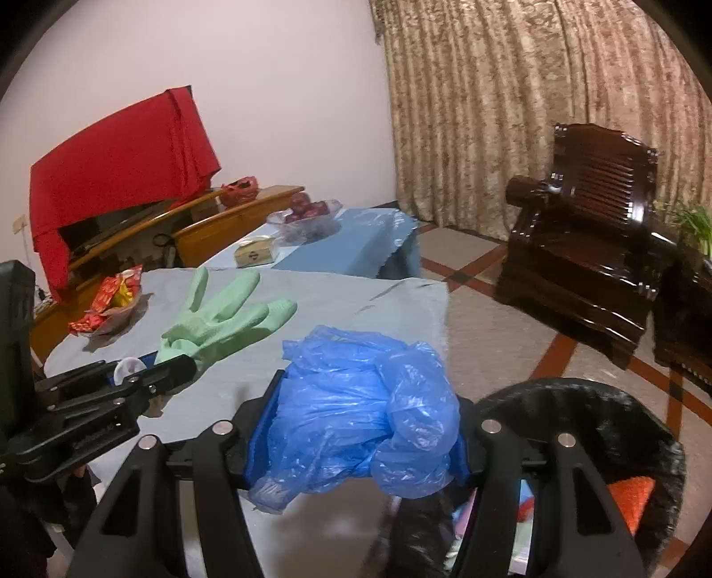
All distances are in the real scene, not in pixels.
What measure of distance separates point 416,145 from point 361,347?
2.52 metres

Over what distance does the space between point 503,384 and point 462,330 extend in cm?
33.6

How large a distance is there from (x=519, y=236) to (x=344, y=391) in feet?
4.12

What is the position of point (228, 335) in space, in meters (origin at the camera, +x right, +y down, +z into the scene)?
(-0.089, 0.022, 0.175)

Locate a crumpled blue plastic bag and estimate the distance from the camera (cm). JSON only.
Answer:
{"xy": [365, 409], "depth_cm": 8.6}

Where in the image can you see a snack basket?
(111,302)

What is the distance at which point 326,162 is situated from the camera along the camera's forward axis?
1973mm

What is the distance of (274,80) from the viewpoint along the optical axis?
1408mm

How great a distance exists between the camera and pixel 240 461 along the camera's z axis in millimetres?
63

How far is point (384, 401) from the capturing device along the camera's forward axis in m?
0.09

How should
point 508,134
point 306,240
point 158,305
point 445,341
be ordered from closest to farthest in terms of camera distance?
point 445,341
point 158,305
point 306,240
point 508,134

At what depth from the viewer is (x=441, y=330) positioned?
0.40 m

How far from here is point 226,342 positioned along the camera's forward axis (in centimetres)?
17.5

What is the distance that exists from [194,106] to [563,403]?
71.16 inches

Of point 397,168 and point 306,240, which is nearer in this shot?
point 306,240

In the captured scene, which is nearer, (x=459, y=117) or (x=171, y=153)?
(x=171, y=153)

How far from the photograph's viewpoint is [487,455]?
6.4 cm

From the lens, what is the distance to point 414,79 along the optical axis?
1734 millimetres

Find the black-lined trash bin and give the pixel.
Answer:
(623, 412)

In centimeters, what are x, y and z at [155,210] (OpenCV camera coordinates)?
(-112.1, -51.9, 115.7)
